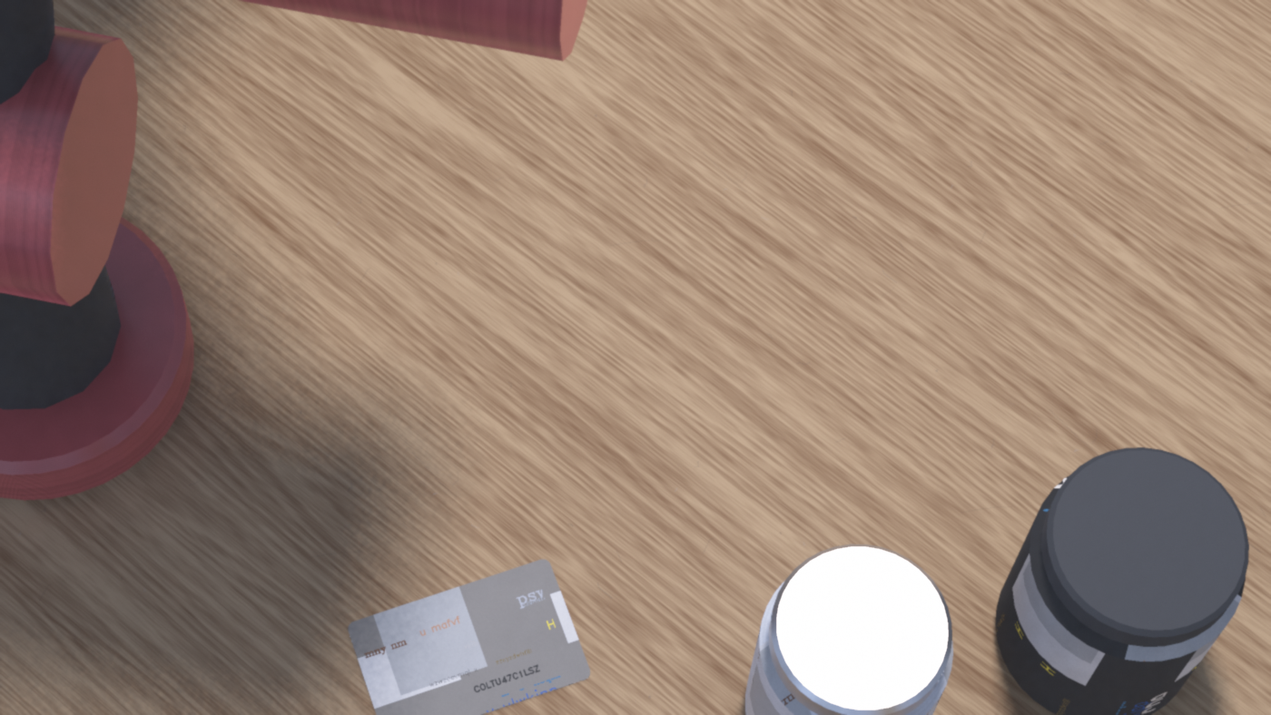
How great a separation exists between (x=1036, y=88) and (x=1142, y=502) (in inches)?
10.43

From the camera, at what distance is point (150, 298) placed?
1.062 m

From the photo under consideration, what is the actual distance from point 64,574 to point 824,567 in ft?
1.033

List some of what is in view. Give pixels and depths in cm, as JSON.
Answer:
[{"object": "jar", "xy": [1122, 584], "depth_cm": 94.6}]

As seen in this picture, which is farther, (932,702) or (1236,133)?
(1236,133)

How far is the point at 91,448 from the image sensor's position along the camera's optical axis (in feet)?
3.392

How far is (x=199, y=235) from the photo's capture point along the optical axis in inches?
43.86

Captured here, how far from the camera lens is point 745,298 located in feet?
3.642

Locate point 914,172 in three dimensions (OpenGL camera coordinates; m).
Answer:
(0.123, 0.081, -1.139)

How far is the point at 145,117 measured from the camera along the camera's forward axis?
1.138 m

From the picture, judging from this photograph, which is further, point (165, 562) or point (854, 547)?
point (165, 562)

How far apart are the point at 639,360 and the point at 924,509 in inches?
5.33

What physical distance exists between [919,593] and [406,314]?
273 mm

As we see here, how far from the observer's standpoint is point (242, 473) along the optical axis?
106.8cm

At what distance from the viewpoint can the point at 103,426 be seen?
1.037m

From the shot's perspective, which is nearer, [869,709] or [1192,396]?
[869,709]

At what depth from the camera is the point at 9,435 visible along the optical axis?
1034 millimetres

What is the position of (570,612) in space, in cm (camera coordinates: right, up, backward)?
(-2.6, -10.3, -104.7)
